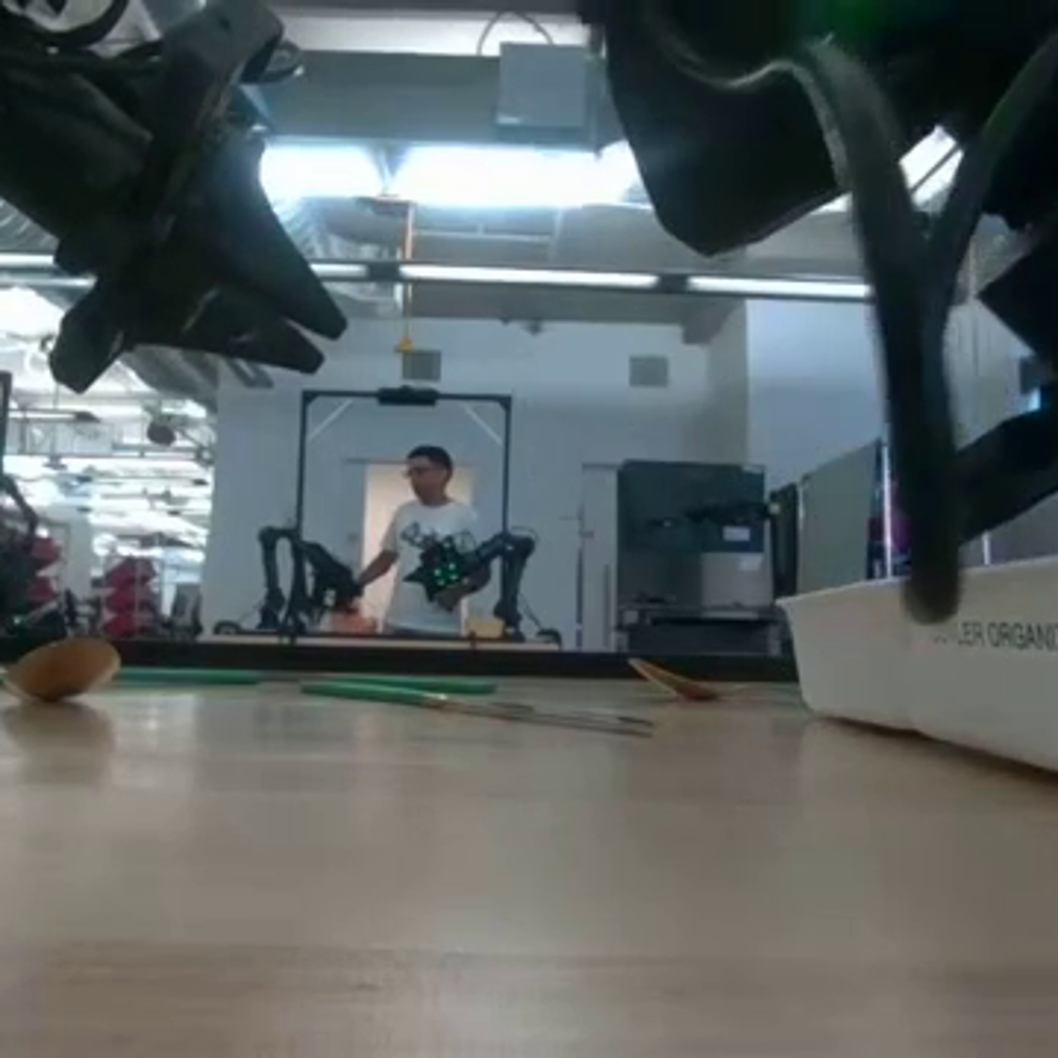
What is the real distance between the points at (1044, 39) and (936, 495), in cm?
10.4
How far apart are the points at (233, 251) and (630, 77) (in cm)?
18.8
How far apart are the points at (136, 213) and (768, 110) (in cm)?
25.5
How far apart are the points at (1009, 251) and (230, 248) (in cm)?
26.2
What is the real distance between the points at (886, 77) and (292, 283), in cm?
24.0
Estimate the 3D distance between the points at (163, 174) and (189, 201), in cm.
3.4
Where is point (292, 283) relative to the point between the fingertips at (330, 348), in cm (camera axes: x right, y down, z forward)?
-1.1, -2.1, -2.4
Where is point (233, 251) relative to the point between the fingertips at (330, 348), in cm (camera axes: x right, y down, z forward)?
-2.9, -2.8, -4.3
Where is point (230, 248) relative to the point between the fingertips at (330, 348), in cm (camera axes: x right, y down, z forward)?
-3.0, -2.9, -4.4
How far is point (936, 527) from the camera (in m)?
0.25
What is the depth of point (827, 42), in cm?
17.8
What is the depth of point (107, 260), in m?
0.39
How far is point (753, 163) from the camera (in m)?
0.19
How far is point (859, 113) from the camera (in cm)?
19.3
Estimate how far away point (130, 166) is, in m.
0.35
